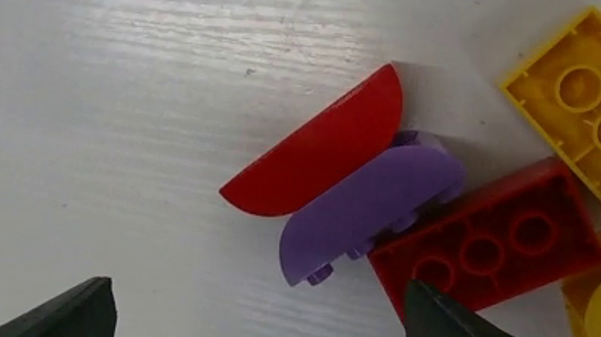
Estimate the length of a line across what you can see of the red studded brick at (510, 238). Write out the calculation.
True span: about 6.3 cm
Opposite edges: (386, 294), (584, 206)
Span in pixels = sqrt((584 - 386)^2 + (294 - 206)^2) = 217 px
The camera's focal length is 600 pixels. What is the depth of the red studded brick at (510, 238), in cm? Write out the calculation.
Distance from the camera = focal length * true span / span in pixels = 600 * 6.3 / 217 = 17.4 cm
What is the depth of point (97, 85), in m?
0.21
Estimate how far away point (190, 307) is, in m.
0.23
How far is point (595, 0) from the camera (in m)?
0.18
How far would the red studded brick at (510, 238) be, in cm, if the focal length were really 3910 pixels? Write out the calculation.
Distance from the camera = focal length * true span / span in pixels = 3910 * 6.3 / 217 = 113.5 cm
